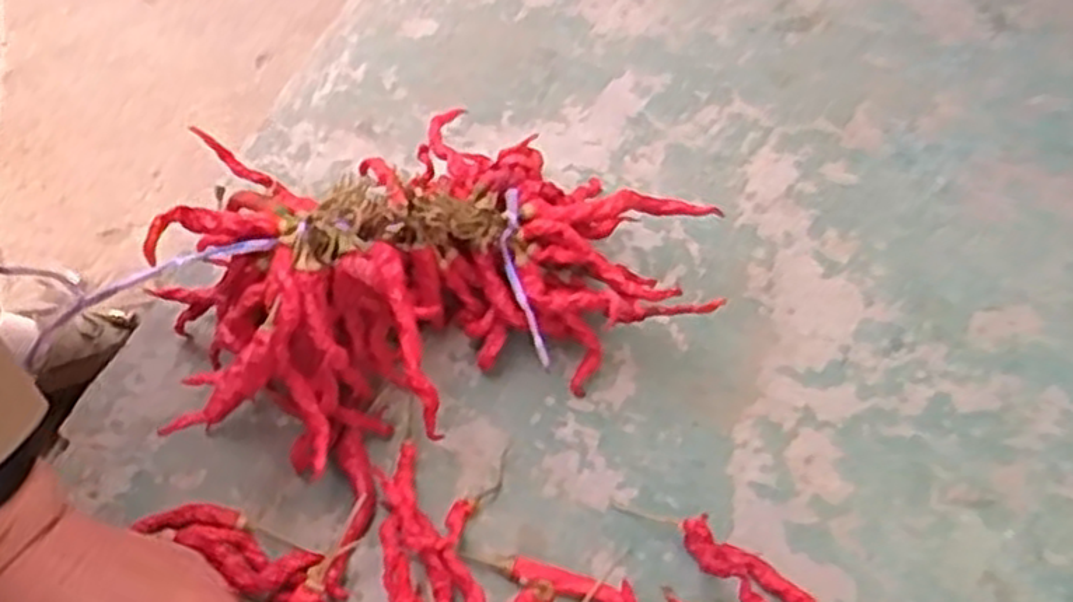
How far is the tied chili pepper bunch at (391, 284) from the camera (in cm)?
52.7
